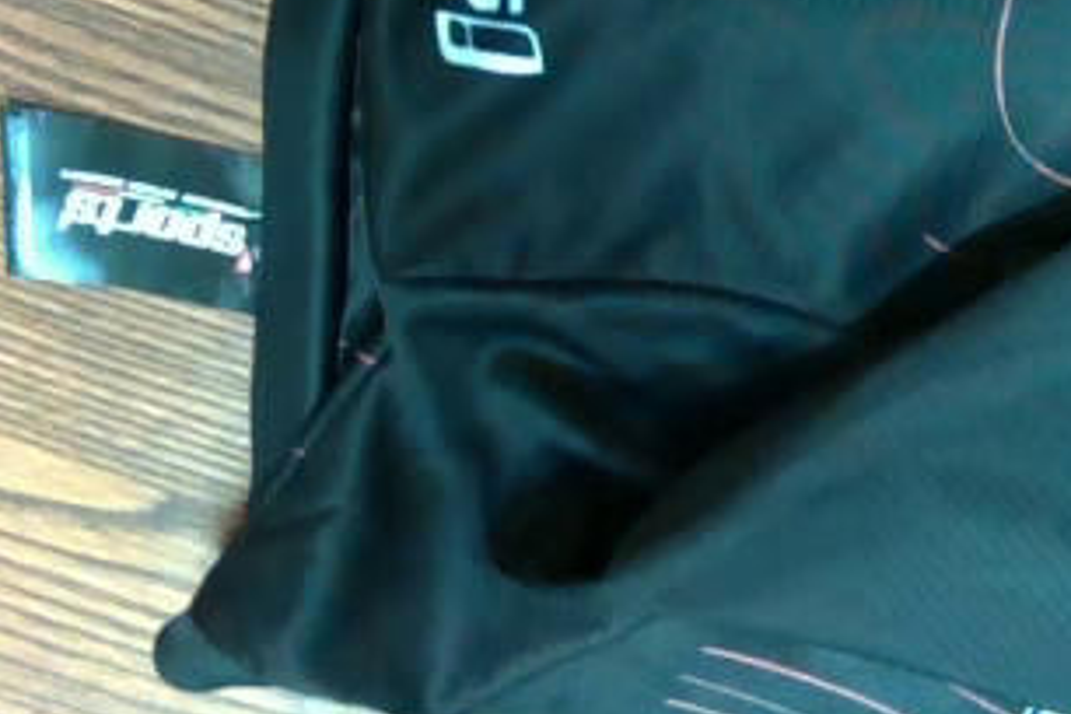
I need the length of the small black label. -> 4.4 centimeters
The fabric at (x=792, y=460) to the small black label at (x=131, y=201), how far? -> 11.7 centimeters
